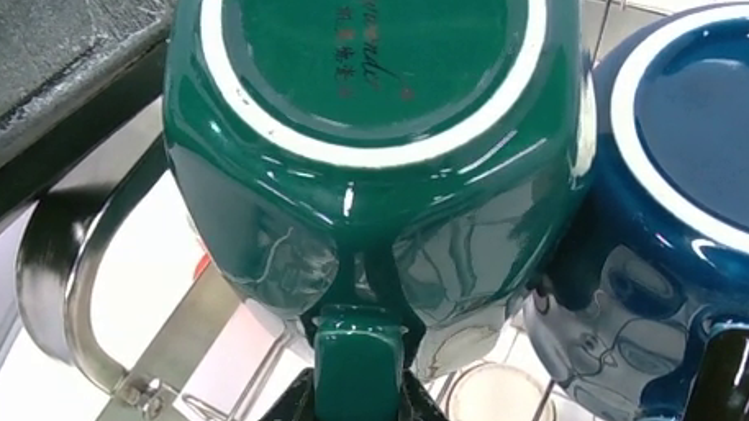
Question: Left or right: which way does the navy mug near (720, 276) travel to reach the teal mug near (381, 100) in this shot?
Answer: left

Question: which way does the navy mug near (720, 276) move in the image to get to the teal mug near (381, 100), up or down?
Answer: up

